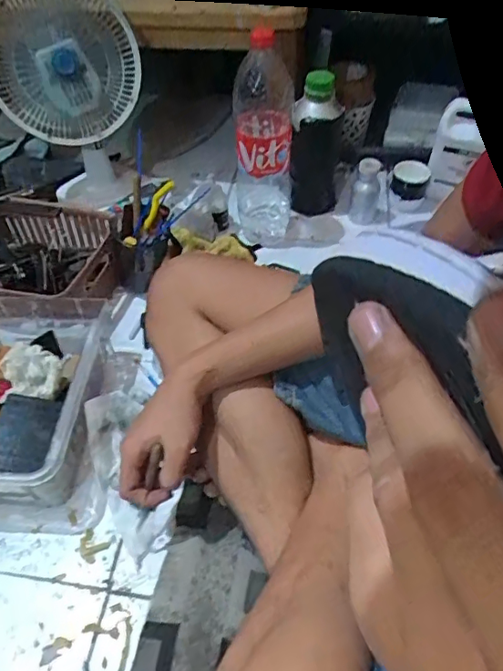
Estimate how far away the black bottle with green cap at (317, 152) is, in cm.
86.7
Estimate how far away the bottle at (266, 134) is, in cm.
80.8
